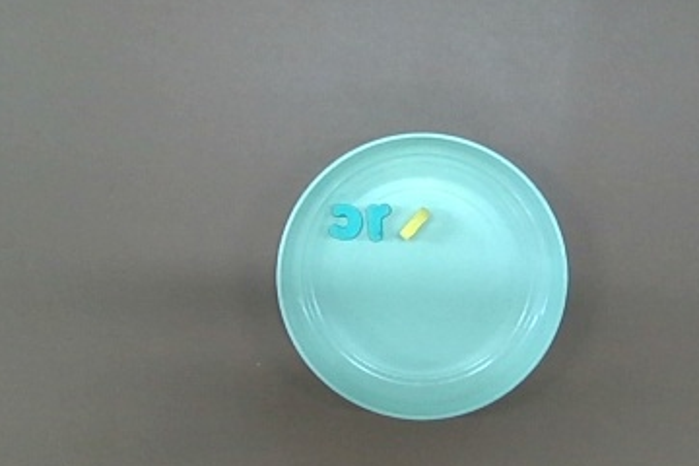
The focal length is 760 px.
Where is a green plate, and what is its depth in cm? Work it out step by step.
Position in the image: (424, 325)
Edge pixels: (276, 276), (565, 276)
Size in pixels = 565 - 276 = 289 px
Physical size ≈ 19.7 cm
Depth = focal length * physical size / size in pixels = 760 * 19.7 / 289 = 51.8 cm
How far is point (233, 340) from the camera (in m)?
0.546
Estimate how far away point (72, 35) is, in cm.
53.3
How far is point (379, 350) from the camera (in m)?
0.535
